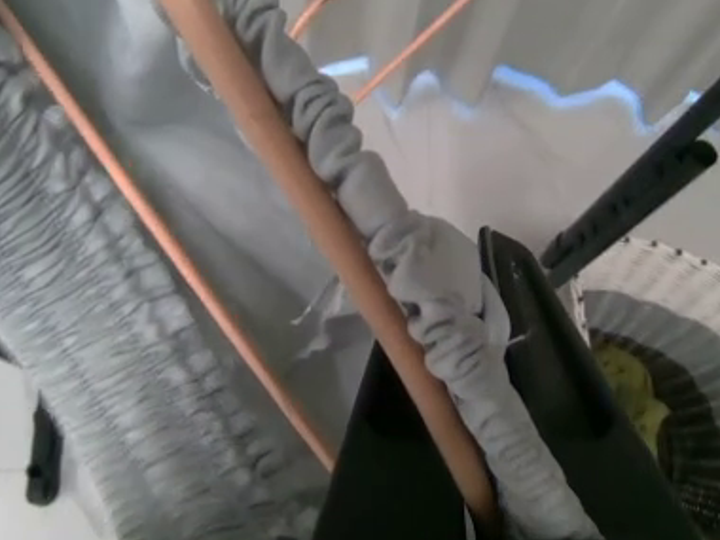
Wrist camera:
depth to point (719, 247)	128.8 cm
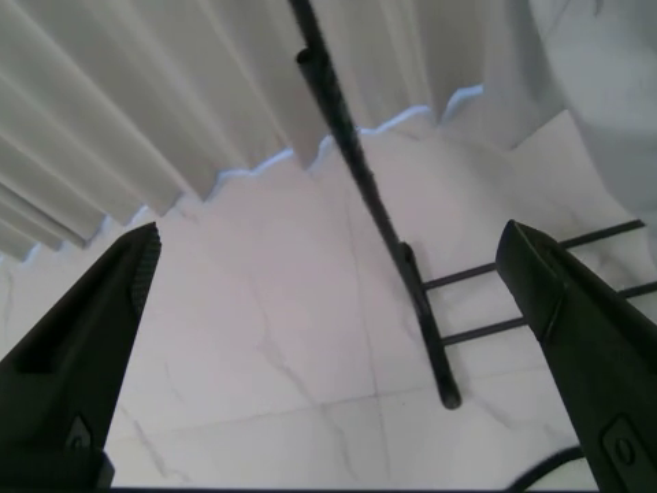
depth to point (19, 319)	150.3 cm
